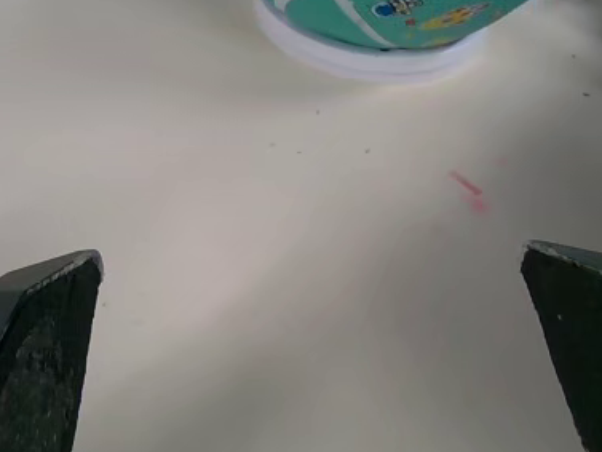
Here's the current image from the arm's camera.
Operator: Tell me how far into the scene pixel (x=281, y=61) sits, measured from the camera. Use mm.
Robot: 260 millimetres
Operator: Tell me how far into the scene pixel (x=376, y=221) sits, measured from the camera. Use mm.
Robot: 217 millimetres
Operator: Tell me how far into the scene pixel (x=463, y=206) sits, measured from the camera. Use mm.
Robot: 227 millimetres
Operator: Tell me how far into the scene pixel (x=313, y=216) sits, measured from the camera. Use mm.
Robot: 215 millimetres
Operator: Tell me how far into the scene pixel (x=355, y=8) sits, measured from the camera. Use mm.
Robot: 219 millimetres
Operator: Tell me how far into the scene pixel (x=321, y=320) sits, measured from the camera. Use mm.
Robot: 190 millimetres
